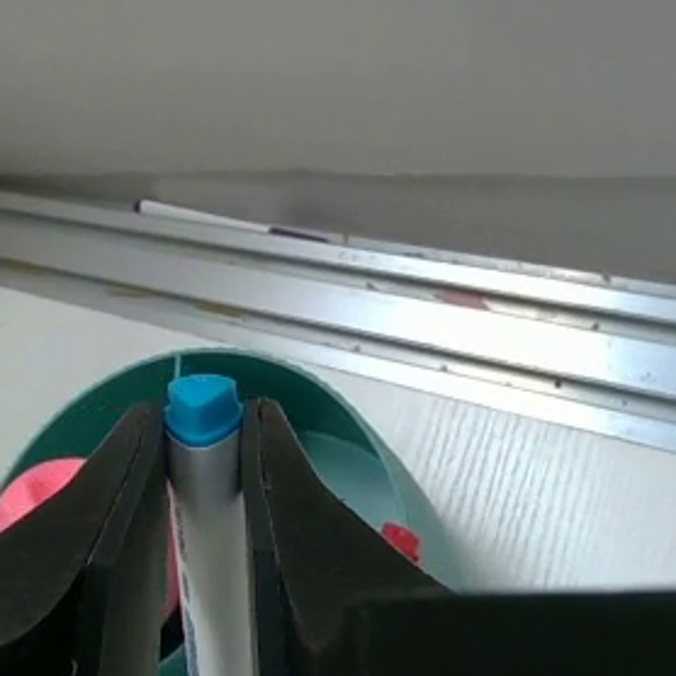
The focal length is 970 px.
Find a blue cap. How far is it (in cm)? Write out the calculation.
Position in the image: (203, 417)
Edges: (166, 410), (241, 410)
Size in the image = 241 - 166 = 75 px
Actual size: about 1.1 cm
Distance from the camera = focal length * actual size / size in the image = 970 * 1.1 / 75 = 14.2 cm
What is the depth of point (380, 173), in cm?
42.3
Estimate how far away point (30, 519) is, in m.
0.098
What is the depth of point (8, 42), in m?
0.463
